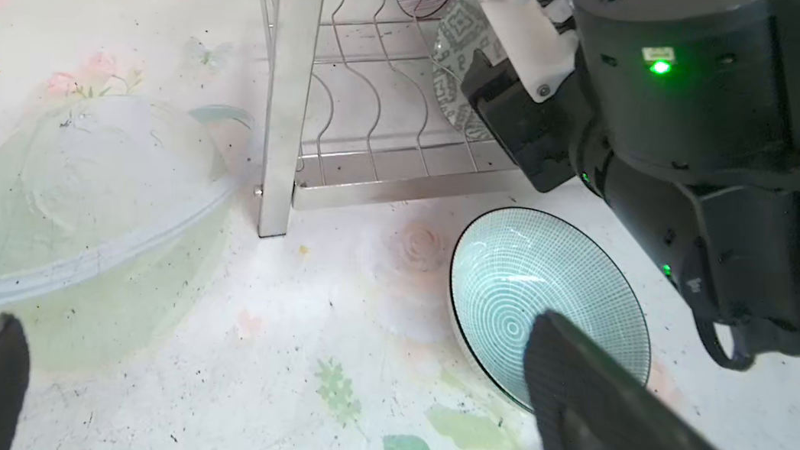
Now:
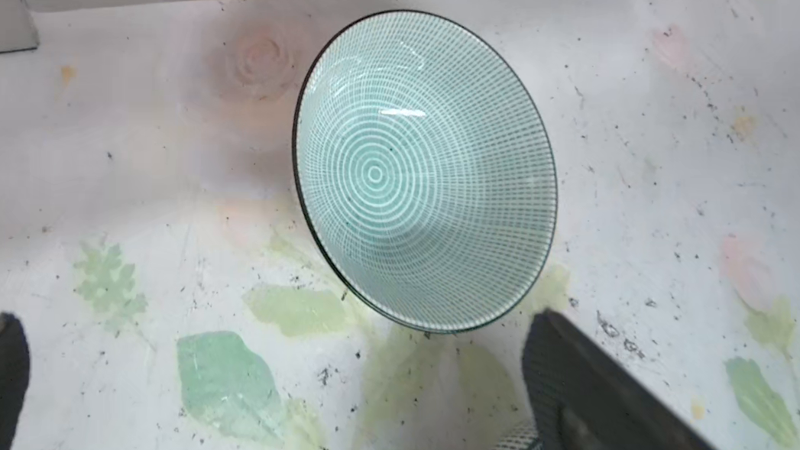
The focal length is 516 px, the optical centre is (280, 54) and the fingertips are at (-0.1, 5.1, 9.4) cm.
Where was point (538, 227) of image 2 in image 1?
[639, 365]
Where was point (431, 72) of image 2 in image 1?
[543, 251]
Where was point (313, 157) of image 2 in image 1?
[467, 311]
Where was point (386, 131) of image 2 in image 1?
[517, 296]
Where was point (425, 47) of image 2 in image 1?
[535, 233]
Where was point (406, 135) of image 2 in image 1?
[533, 300]
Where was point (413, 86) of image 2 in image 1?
[532, 262]
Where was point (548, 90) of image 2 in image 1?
[646, 274]
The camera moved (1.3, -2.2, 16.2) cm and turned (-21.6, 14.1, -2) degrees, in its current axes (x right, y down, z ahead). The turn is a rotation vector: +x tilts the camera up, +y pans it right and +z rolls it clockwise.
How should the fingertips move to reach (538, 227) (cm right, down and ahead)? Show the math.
Same point in image 1: (639, 365)
Lens distortion: small, but non-square pixels can throw off triangulation
Depth by eye ~ 20.6 cm
Right of the camera ~ 10.3 cm
Down from the camera ~ 6.5 cm
From the fingertips = (right, down, depth) - fingertips = (10.3, 6.5, 20.6) - (-0.1, 5.1, 9.4) = (10.4, 1.4, 11.2) cm
Would the fingertips close on that exact spot? no
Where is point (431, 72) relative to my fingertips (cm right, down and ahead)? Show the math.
Same point in image 1: (543, 251)
Lens distortion: small, but non-square pixels can throw off triangulation
Depth by eye ~ 23.6 cm
Right of the camera = (x - centre x) * depth / focal length = (431 - 280) * 23.6 / 516 = 6.9 cm
Down from the camera = (y - centre y) * depth / focal length = (72 - 54) * 23.6 / 516 = 0.8 cm
From the fingertips = (right, down, depth) - fingertips = (6.9, 0.8, 23.6) - (-0.1, 5.1, 9.4) = (7.0, -4.3, 14.2) cm
Would the fingertips close on that exact spot? no
